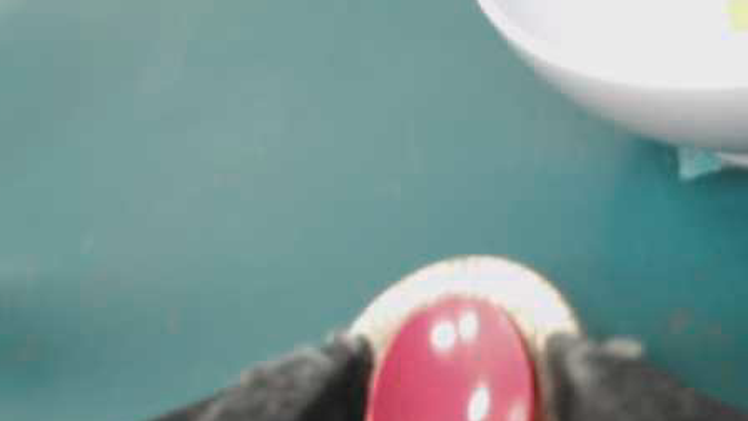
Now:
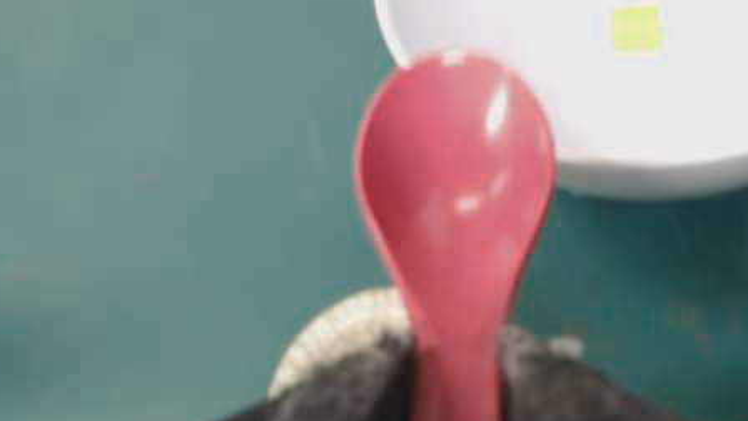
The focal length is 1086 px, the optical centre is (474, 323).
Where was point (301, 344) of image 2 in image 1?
[372, 317]
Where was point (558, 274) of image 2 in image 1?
[662, 260]
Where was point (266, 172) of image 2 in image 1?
[363, 174]
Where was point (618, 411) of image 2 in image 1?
on the gripper
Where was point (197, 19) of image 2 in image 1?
[311, 41]
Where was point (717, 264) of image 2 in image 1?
out of view
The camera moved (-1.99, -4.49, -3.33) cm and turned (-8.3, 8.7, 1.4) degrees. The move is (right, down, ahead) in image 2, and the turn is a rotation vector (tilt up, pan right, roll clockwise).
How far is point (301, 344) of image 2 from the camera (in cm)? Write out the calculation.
Same point in image 1: (372, 317)
Lens distortion: small
Without the rotation = (372, 317) rotated by (8.3, -8.7, -1.4) degrees = (197, 161)
Disparity in y = 161 - 344 = -183 px
Pixels from centre = 161 - 323 = -162 px
Depth = (focal length * move down - pixels from centre * move ahead) / disparity = (1086 * (-4.49) - (-162) * (-3.33)) / (-183) = (-4876.14 - 539.46) / (-183) = -5415.6 / (-183) = 29.6 cm
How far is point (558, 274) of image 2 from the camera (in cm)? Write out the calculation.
Same point in image 1: (662, 260)
Lens distortion: small
Without the rotation = (662, 260) rotated by (8.3, -8.7, -1.4) degrees = (493, 99)
Disparity in y = 99 - 274 = -175 px
Pixels from centre = 99 - 323 = -224 px
Depth = (focal length * move down - pixels from centre * move ahead) / disparity = (1086 * (-4.49) - (-224) * (-3.33)) / (-175) = (-4876.14 - 745.92) / (-175) = -5622.06 / (-175) = 32.1 cm
